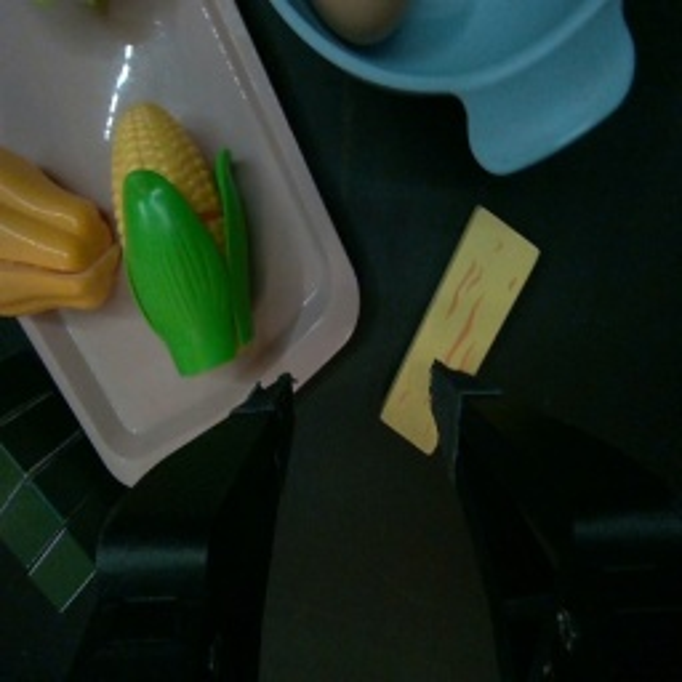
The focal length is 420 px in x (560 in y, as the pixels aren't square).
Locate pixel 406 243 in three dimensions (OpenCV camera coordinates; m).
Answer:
(0.027, -0.030, 0.178)

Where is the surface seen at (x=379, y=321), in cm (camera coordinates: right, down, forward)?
(1.6, -0.6, 18.8)

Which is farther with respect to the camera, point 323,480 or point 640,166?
point 323,480

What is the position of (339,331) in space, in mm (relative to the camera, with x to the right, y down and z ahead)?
(-2, -2, 184)

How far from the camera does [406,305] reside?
0.602 ft

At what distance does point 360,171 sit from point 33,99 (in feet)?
0.502

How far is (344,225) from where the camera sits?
18.2 centimetres

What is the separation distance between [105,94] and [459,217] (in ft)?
0.529

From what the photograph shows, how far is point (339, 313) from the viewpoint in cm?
18.3

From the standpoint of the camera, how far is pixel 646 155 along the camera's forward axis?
151mm

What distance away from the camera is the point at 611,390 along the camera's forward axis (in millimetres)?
172

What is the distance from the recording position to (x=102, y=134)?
0.190m

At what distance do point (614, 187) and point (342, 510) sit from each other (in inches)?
6.32

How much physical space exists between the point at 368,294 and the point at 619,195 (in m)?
0.101

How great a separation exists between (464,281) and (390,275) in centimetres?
3.2

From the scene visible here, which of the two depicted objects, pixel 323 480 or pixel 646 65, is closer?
pixel 646 65

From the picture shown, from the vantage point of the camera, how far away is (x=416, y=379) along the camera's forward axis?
7.17 inches

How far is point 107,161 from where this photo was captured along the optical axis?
0.630 ft

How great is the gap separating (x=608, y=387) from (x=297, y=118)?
0.509 ft

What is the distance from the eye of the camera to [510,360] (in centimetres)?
17.9
